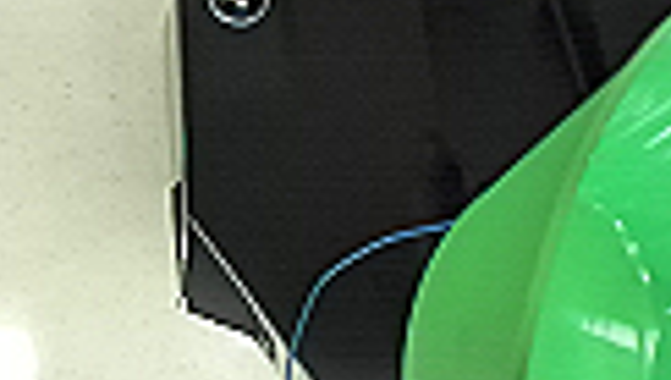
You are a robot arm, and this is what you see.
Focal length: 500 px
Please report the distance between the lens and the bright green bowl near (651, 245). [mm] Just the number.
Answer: 187
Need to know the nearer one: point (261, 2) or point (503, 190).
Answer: point (503, 190)
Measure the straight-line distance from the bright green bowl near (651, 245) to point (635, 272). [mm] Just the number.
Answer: 12
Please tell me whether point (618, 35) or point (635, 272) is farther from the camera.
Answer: point (618, 35)
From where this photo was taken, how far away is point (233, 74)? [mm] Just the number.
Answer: 424
